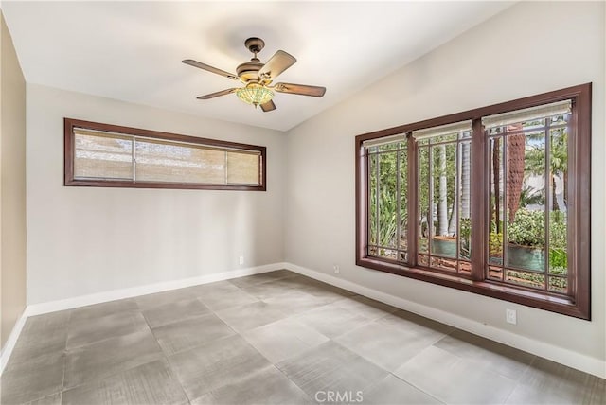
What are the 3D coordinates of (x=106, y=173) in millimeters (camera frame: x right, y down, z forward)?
(-2638, -388, 3893)

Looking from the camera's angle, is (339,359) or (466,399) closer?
(466,399)

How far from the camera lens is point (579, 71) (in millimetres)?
2387

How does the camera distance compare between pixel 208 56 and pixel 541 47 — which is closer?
pixel 541 47

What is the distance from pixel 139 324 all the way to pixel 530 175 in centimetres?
431

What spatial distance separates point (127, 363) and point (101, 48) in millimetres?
2962

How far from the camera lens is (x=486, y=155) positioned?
303 centimetres

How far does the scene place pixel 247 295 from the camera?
4141mm

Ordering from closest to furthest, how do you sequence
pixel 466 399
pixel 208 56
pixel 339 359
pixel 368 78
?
pixel 466 399 → pixel 339 359 → pixel 208 56 → pixel 368 78

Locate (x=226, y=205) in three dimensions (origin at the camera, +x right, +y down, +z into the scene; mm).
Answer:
(-1311, 57, 4988)

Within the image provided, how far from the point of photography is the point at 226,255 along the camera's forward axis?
5.00m

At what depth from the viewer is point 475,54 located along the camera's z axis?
3.00 metres

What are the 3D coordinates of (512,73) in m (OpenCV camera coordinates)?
(1.98, -1.22, 2.74)

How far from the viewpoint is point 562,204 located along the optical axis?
8.43 feet

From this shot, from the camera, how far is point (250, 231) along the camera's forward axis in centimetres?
529

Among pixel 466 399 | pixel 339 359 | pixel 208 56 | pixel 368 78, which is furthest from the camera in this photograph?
pixel 368 78

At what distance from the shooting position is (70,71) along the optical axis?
3.23m

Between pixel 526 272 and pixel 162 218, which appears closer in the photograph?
pixel 526 272

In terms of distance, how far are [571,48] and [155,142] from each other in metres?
4.82

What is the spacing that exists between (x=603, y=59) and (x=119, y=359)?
465cm

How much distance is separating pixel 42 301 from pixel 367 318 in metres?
3.87

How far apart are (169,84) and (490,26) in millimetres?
3655

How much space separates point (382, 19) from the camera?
9.05ft
